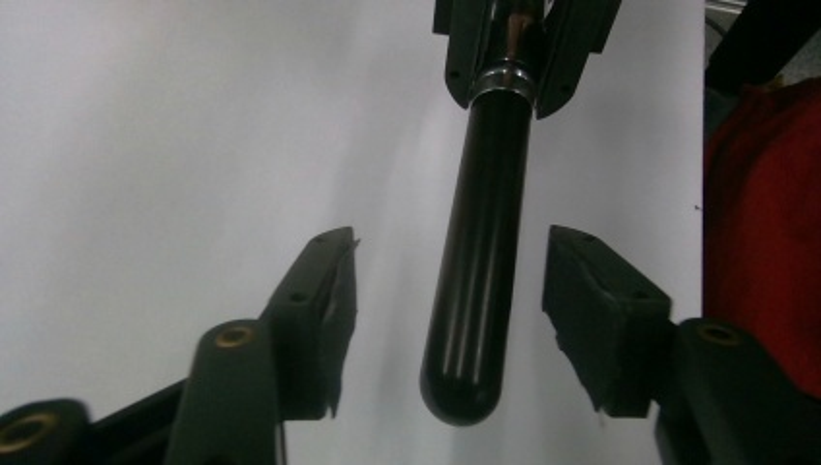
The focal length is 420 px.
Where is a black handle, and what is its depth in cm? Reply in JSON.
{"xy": [463, 369], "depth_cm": 7.8}
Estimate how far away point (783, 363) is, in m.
0.179
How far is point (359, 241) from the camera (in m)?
0.166
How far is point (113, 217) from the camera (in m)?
0.164
